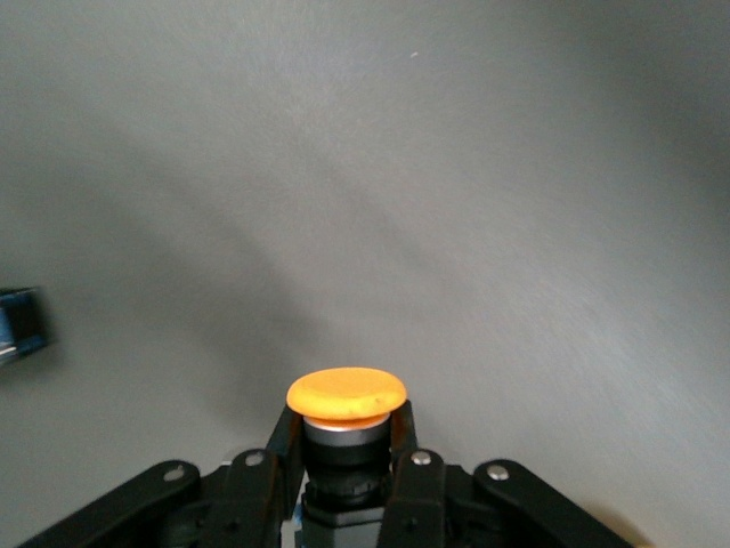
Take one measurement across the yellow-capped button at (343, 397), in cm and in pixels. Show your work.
Physical span ≈ 3.9 cm
Edge pixels: (286, 397), (406, 397)
Apparent span = 406 − 286 = 120 px
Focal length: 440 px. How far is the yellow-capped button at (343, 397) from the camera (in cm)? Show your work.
Distance from the camera = focal length × physical span / apparent span = 440 × 3.9 / 120 = 14.3 cm
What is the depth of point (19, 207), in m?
0.22
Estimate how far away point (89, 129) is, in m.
0.22
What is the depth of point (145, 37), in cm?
21.3
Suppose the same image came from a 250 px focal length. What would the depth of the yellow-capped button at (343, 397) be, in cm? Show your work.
Distance from the camera = focal length × physical span / apparent span = 250 × 3.9 / 120 = 8.1 cm
